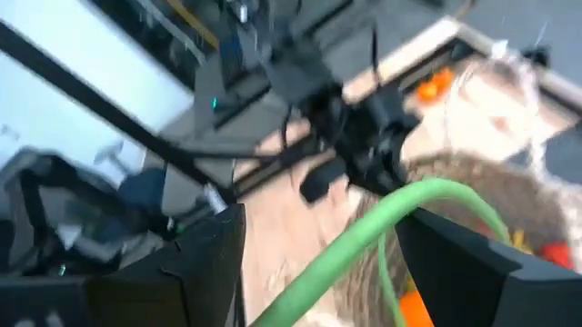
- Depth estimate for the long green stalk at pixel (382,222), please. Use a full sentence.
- Looking through the camera, the long green stalk at pixel (382,222) is about 8.4 cm away.
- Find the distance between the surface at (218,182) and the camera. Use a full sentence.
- In camera coordinates, the surface at (218,182) has a depth of 82.5 cm.
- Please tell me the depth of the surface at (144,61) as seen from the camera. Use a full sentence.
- The distance between the camera and the surface at (144,61) comes out to 324.9 cm.
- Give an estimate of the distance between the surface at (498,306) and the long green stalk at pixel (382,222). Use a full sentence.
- The surface at (498,306) and the long green stalk at pixel (382,222) sit about 3.2 cm from each other.
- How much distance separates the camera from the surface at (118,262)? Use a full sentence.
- Measured from the camera, the surface at (118,262) is 254.8 cm away.
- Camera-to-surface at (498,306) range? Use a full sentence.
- In camera coordinates, the surface at (498,306) has a depth of 5.9 cm.
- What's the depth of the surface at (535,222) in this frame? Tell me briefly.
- The camera depth at the surface at (535,222) is 40.9 cm.
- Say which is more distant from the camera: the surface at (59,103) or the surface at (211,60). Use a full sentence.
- Given the surface at (59,103) and the surface at (211,60), the farther one from the lens is the surface at (59,103).
